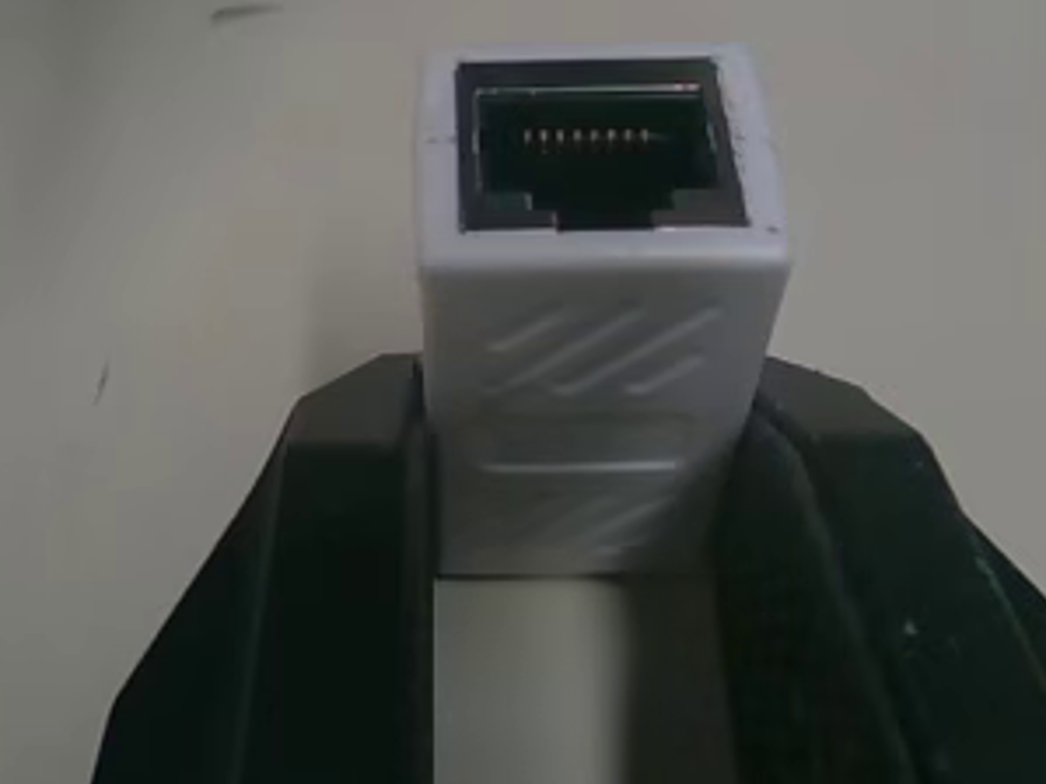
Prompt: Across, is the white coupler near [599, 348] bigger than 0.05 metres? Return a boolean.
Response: False

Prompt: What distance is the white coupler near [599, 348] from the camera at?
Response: 80 millimetres

